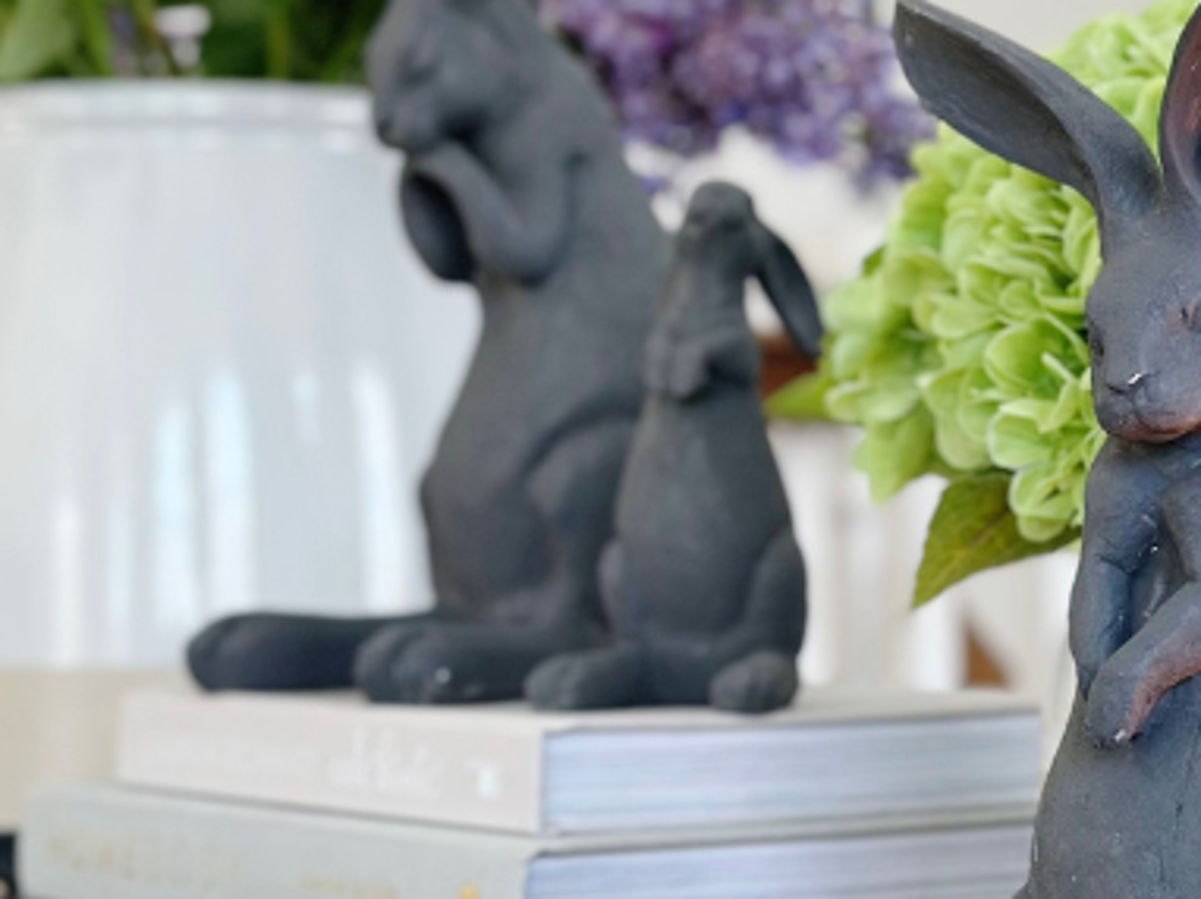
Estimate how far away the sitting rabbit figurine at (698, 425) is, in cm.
88.9
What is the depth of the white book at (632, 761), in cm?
86.2
